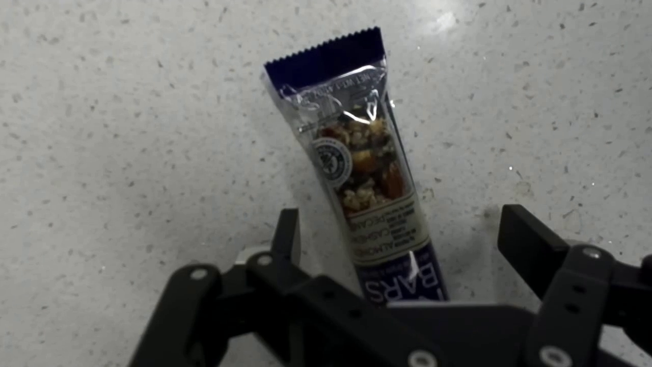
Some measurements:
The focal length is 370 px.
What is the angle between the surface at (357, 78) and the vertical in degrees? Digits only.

79

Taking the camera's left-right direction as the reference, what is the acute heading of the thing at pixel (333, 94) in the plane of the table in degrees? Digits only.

74

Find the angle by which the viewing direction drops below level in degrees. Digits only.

78

